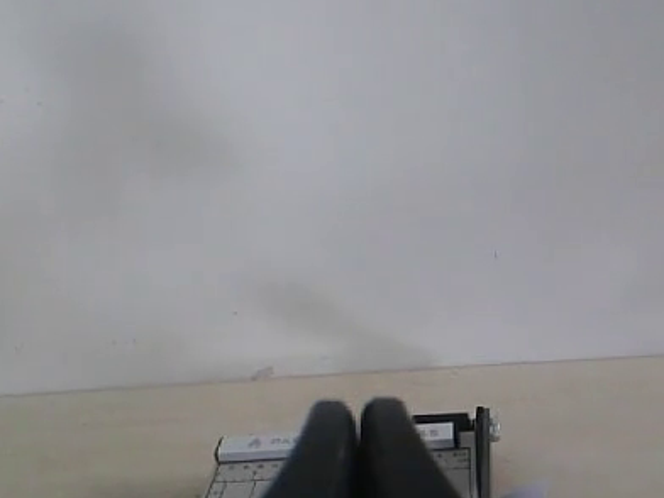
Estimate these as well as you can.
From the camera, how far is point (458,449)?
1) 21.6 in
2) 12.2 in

1

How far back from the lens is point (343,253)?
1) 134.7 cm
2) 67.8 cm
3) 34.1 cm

2

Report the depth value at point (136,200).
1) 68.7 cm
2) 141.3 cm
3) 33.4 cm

1

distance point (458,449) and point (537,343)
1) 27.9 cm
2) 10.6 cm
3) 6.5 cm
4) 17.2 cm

4

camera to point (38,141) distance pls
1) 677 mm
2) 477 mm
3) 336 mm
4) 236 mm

1

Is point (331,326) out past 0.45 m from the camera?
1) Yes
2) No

1

